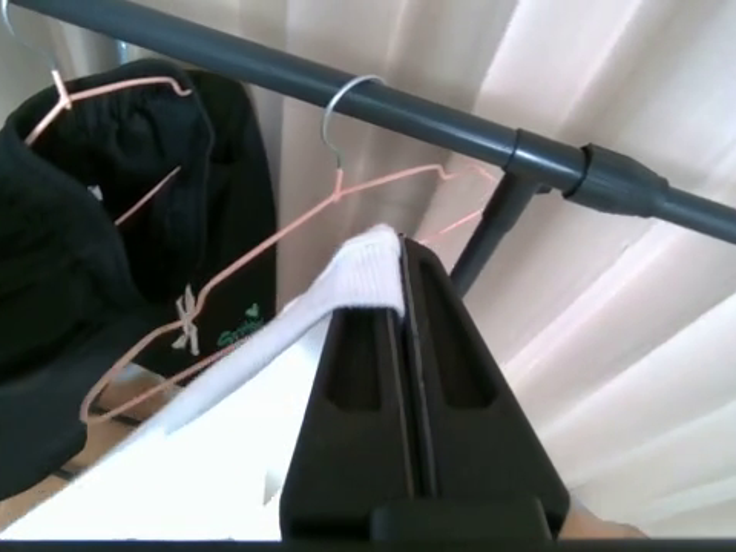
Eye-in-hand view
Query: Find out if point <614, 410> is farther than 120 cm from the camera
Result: Nope.
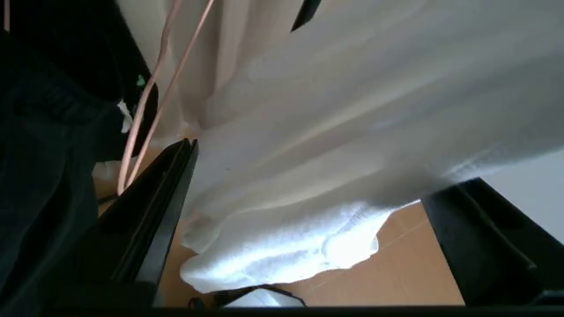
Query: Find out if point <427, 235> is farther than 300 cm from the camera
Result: Nope.
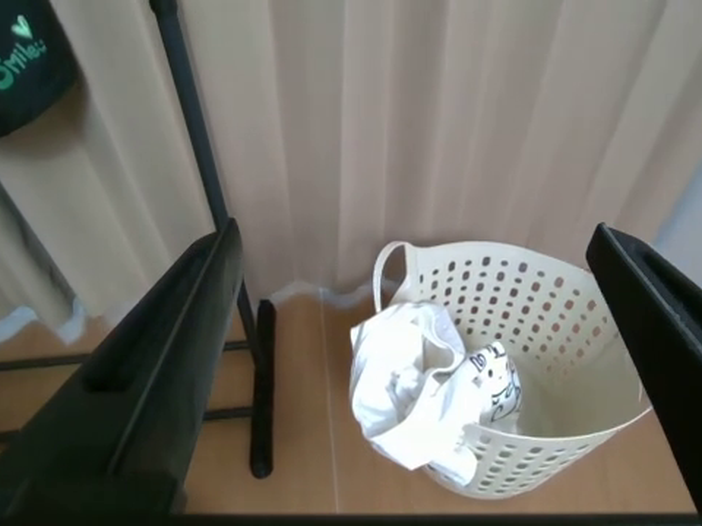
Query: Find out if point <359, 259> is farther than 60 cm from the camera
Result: Yep.
